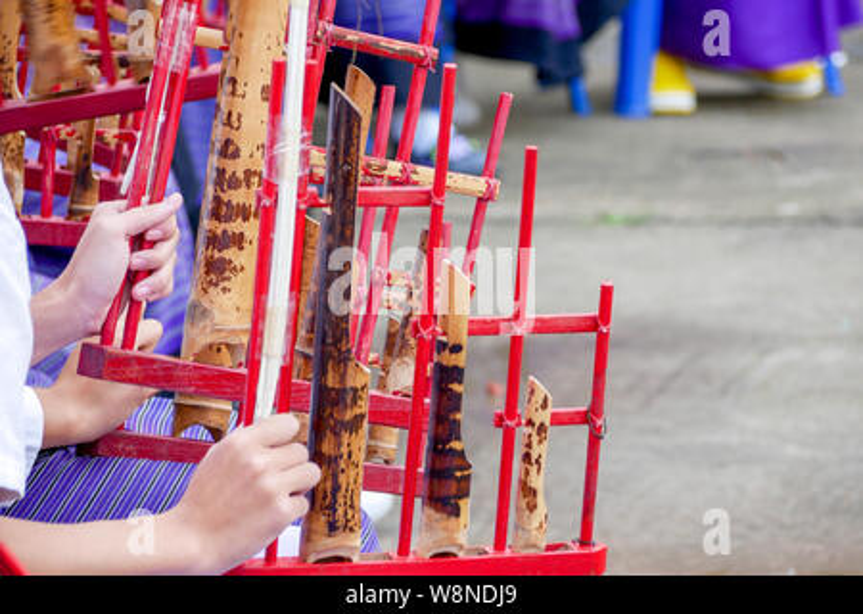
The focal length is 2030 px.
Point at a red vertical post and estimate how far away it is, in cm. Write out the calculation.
Location: (428, 317)
Endpoints: (401, 555), (451, 64)
Span in the image = √((451 − 401)² + (555 − 64)²) = 494 px
Real span ≈ 36.2 cm
Depth = focal length × real span / span in the image = 2030 × 36.2 / 494 = 148.8 cm
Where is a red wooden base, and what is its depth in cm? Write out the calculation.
Location: (453, 565)
Endpoints: (231, 572), (603, 561)
Span in the image = √((603 − 231)² + (572 − 561)²) = 372 px
Real span ≈ 27.8 cm
Depth = focal length × real span / span in the image = 2030 × 27.8 / 372 = 151.7 cm
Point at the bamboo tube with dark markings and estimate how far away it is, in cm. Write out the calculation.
Location: (338, 361)
Endpoints: (334, 557), (342, 93)
Span in the image = √((342 − 334)² + (557 − 93)²) = 464 px
Real span ≈ 32.9 cm
Depth = focal length × real span / span in the image = 2030 × 32.9 / 464 = 143.9 cm
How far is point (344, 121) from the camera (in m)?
1.40
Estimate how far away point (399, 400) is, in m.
1.67
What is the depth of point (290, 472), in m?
1.42
